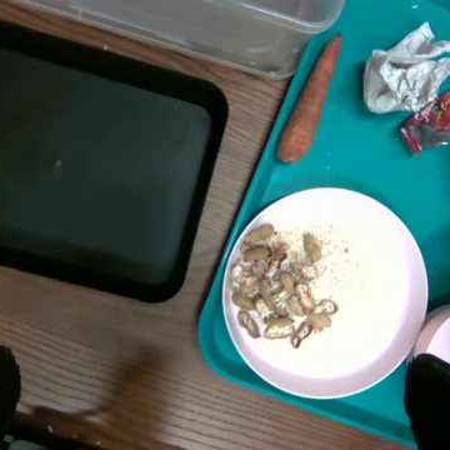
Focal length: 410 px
Input: Tell me the sideways distance I'd have to cover to line up with the black tray at (35, 148). Round it. Tell me briefly.
Output: Maybe 6 in to the left.
Input: Side offset from my fingertips to the plate at (346, 356)? Round it. Tell me briefly.
Output: Something like 5 in to the right.
Input: What distance along the pointing axis separates the jaws from the black tray at (35, 148)? Round it. Tell me briefly.
Output: Approximately 11 in.
Input: Still short of the plate at (346, 356) after the jaws advance 10 in straight ahead?
Output: no
